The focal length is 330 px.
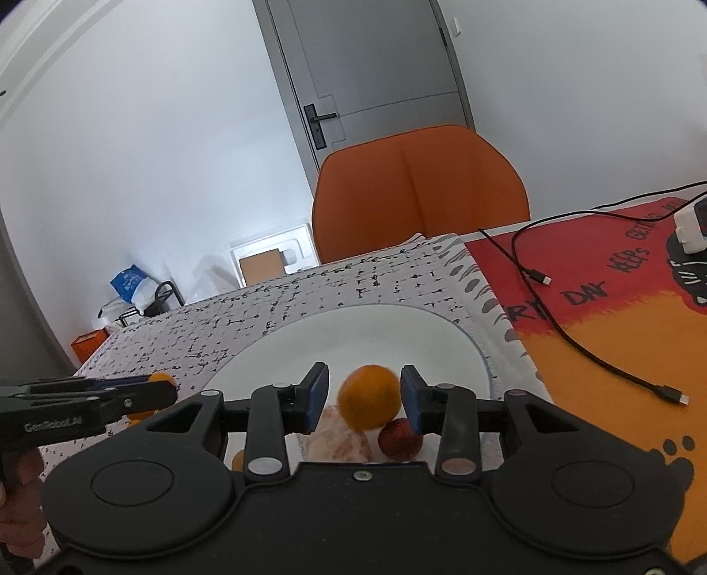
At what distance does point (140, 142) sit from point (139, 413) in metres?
1.936

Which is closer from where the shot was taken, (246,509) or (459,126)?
(246,509)

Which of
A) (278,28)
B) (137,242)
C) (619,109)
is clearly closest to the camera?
(619,109)

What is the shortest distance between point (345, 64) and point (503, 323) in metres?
1.565

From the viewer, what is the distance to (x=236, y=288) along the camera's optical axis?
1.743 metres

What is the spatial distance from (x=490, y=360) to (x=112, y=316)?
2252 millimetres

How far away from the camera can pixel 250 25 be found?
46.84 inches

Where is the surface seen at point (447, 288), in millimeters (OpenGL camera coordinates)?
(87, 4, -335)

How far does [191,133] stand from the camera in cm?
143.7

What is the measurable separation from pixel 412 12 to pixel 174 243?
71.89 inches

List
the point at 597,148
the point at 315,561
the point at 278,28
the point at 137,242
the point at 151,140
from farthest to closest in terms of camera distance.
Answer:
the point at 137,242
the point at 151,140
the point at 278,28
the point at 597,148
the point at 315,561

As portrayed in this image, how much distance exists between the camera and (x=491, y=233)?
435 millimetres

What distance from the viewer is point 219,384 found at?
23.7 cm

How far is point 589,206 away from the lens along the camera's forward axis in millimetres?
770

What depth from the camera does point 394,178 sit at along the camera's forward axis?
71.2 cm

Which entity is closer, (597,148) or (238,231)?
(597,148)

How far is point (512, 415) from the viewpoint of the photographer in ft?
0.242

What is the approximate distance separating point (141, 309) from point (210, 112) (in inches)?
46.47

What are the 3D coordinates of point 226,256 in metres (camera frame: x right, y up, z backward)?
(-0.773, 0.201, -1.751)

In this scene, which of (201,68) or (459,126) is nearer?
(459,126)

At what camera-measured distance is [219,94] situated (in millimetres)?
1355

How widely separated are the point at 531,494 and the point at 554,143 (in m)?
1.101

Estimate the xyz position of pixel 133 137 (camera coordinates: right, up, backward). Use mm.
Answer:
(-1318, 889, -1400)
